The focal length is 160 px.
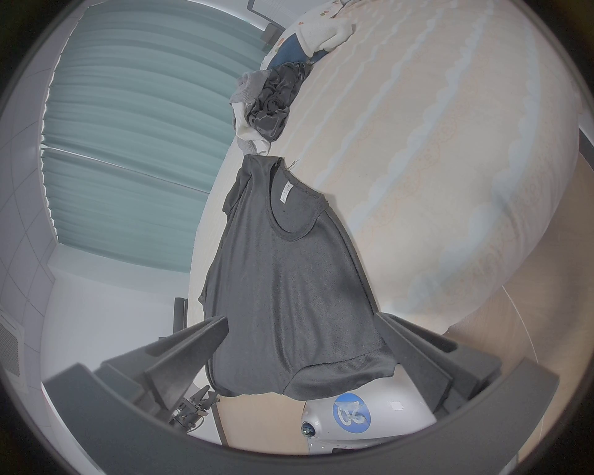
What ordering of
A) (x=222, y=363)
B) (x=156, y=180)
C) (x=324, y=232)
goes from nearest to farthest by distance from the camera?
(x=324, y=232) → (x=222, y=363) → (x=156, y=180)

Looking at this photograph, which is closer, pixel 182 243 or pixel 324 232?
pixel 324 232

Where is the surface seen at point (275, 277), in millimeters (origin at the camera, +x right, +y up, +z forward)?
(-28, -52, 207)

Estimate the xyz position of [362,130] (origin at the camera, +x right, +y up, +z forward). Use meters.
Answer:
(0.073, 0.118, 0.149)

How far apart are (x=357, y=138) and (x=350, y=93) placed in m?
0.102

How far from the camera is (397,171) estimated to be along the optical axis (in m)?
0.113

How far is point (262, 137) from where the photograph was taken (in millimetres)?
341

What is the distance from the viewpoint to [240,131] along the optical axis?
0.324 metres

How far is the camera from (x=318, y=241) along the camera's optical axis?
0.532ft

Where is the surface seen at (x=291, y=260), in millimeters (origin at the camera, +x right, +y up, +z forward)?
(-6, -27, 189)

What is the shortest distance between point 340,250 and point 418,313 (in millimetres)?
78

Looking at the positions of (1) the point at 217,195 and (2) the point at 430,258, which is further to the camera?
(1) the point at 217,195

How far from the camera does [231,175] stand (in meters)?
0.677

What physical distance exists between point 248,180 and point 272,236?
0.233 meters

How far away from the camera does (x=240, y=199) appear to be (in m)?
0.402

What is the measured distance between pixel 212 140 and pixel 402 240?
5.664 ft

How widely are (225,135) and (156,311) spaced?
2537 mm

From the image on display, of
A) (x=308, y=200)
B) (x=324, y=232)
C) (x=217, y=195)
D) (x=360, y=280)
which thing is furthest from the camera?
(x=217, y=195)

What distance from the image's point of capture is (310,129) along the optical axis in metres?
0.233

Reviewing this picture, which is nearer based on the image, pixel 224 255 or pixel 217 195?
pixel 224 255

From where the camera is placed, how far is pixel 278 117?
30.5 cm

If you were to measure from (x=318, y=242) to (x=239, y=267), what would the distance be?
218 mm

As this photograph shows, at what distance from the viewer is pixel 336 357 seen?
115mm
